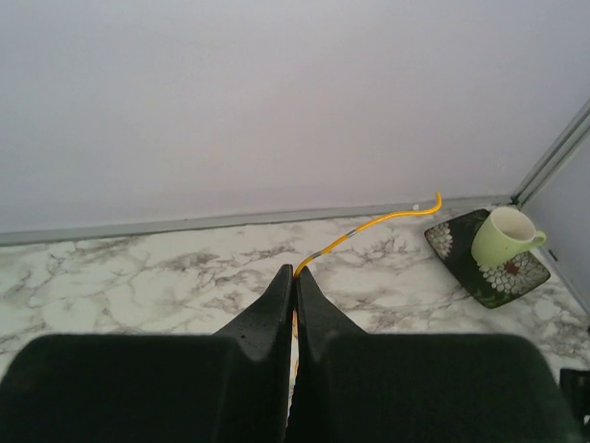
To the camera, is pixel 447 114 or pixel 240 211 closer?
pixel 447 114

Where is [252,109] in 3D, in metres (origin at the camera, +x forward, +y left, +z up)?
(0.592, 0.067, 0.176)

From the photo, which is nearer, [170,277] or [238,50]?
[238,50]

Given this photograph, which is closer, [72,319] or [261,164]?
[72,319]

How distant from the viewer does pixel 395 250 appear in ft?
2.44

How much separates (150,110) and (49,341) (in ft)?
1.92

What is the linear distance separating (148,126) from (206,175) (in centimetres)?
13.6

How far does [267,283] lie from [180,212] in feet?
0.75

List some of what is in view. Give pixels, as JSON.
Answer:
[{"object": "yellow zip tie", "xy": [375, 221]}]

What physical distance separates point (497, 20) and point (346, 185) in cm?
37.4

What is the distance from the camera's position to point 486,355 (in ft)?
0.11

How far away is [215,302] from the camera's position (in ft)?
2.05

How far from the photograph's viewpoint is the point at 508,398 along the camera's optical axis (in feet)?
0.10

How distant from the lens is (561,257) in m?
0.83

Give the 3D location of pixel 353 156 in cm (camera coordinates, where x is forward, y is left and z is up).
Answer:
(71.7, -11.3, 12.3)

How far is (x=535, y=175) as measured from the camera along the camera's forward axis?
0.86 m

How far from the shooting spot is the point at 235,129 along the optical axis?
2.015 feet

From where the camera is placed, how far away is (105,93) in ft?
1.72
